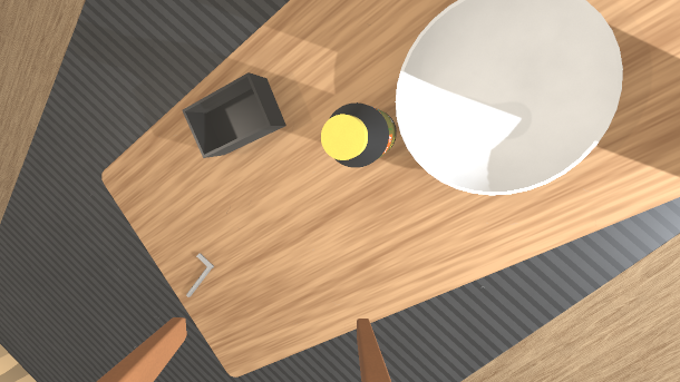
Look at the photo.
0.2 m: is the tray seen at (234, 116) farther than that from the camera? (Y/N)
Y
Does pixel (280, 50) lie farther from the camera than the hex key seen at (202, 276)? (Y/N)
N
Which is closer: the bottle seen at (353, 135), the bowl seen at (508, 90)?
bottle
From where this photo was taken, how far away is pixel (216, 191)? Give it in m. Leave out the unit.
0.396
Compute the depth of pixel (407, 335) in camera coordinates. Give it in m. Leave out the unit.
0.370
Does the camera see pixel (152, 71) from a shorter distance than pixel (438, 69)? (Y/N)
N
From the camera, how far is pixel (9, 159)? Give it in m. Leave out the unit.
1.519
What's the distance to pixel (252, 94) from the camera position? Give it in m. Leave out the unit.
0.354
